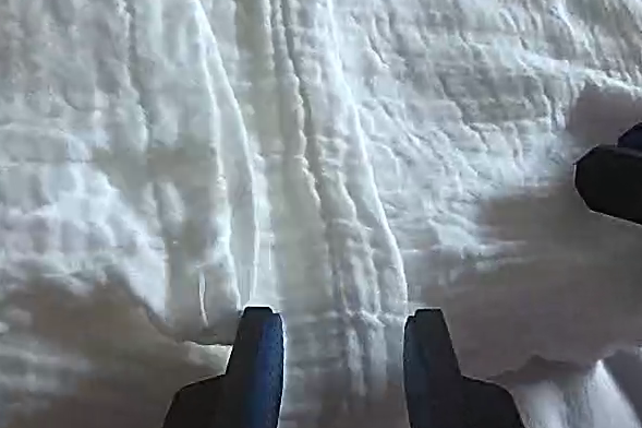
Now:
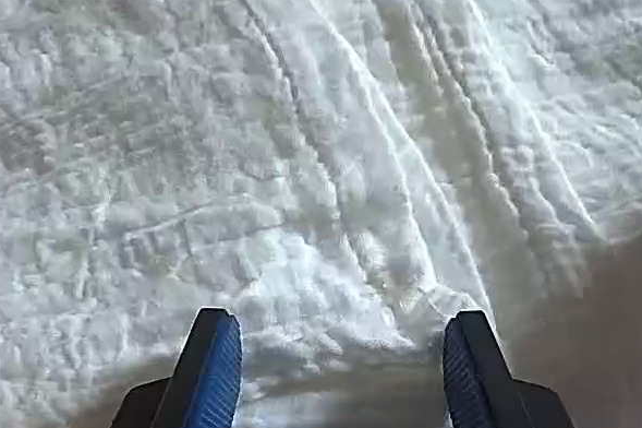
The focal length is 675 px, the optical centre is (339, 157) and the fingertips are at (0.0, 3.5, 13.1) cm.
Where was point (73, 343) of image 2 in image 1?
out of view
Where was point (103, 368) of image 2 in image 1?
out of view
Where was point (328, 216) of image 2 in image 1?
[135, 161]
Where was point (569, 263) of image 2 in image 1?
[359, 264]
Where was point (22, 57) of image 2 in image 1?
out of view
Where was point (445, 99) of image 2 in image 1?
[275, 74]
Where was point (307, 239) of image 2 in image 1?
[111, 180]
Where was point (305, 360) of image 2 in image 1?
[80, 298]
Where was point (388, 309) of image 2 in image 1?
[171, 265]
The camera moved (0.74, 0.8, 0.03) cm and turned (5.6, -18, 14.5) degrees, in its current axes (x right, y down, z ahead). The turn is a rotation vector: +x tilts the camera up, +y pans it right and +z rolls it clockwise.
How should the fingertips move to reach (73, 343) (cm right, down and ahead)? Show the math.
Same point in image 1: out of view, so can't triangulate
Depth ~ 13.8 cm
Right of the camera ~ -5.9 cm
Down from the camera ~ 4.1 cm
From the fingertips = (right, down, depth) - fingertips = (-5.9, 4.1, 13.8) - (0.0, 3.5, 13.1) = (-5.9, 0.6, 0.7) cm
Between the fingers? no
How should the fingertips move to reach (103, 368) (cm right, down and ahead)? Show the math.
Same point in image 1: out of view, so can't triangulate
Depth ~ 13.5 cm
Right of the camera ~ -5.1 cm
Down from the camera ~ 4.6 cm
From the fingertips = (right, down, depth) - fingertips = (-5.1, 4.6, 13.5) - (0.0, 3.5, 13.1) = (-5.1, 1.1, 0.4) cm
Between the fingers? no
